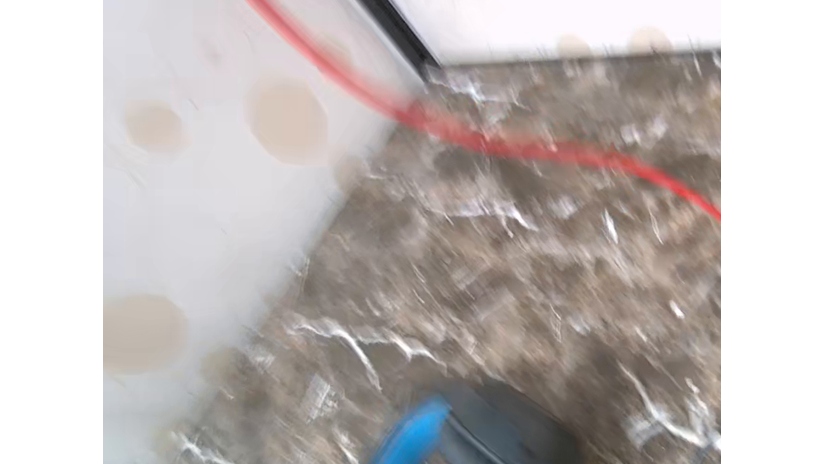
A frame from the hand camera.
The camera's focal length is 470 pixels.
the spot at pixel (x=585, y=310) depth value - 36.6 cm.
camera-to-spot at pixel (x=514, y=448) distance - 24.8 cm.
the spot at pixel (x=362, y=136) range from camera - 85.6 cm.
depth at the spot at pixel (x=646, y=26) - 49.2 cm.
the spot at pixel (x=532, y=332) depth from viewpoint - 39.3 cm.
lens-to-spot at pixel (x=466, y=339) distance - 44.6 cm.
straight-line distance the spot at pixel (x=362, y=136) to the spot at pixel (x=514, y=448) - 67.0 cm.
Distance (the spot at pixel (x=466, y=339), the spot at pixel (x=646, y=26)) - 37.1 cm.
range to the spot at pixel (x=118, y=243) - 72.5 cm.
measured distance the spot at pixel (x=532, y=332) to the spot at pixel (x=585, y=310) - 5.2 cm.
